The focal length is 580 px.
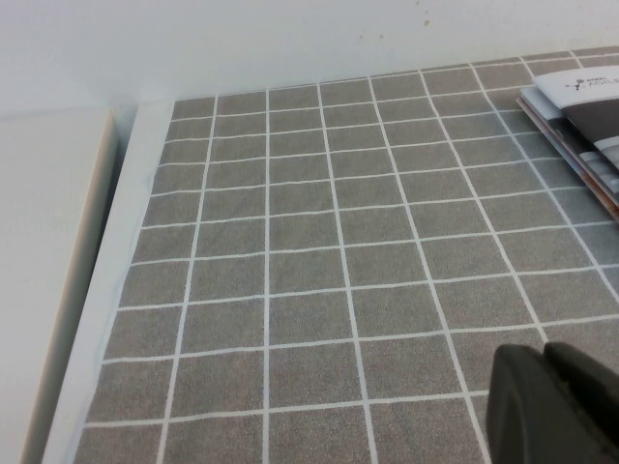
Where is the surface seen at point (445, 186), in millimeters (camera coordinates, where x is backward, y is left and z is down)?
(-449, -107, -41)

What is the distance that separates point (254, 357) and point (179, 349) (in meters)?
0.047

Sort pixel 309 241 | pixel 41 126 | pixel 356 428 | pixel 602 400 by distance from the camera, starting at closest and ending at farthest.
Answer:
1. pixel 602 400
2. pixel 356 428
3. pixel 309 241
4. pixel 41 126

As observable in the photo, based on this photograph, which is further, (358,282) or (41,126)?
(41,126)

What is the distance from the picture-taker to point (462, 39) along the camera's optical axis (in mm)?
576

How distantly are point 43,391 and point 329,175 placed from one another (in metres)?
0.258

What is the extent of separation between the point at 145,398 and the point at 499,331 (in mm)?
204

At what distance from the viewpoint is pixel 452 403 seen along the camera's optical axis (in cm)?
30.5

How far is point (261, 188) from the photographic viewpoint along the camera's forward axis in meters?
0.467

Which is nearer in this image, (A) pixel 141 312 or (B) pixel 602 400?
(B) pixel 602 400

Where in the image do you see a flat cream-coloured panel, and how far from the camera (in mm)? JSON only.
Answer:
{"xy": [44, 262], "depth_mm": 427}

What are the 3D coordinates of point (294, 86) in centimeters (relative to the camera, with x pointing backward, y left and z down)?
(-59.3, 1.2, -15.6)

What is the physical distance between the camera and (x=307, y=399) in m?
0.315

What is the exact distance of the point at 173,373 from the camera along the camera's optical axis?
33.6cm

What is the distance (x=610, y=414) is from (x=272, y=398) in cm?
24.8

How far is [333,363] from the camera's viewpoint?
33.1cm

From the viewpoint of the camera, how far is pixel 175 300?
0.383m

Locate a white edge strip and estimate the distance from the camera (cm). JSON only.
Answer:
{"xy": [117, 243], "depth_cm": 43.5}

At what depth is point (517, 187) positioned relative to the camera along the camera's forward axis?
43.9cm
